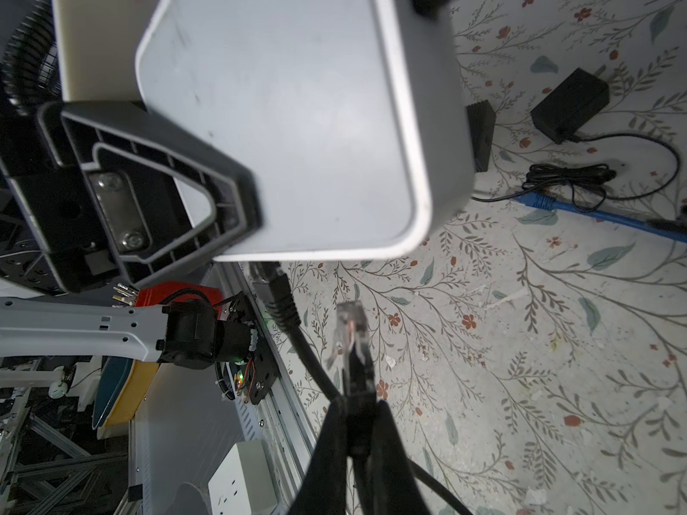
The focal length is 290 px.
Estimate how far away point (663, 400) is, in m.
0.19
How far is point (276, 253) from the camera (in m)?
0.08
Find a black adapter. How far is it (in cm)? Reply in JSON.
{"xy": [577, 99], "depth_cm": 25.4}
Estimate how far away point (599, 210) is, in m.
0.24
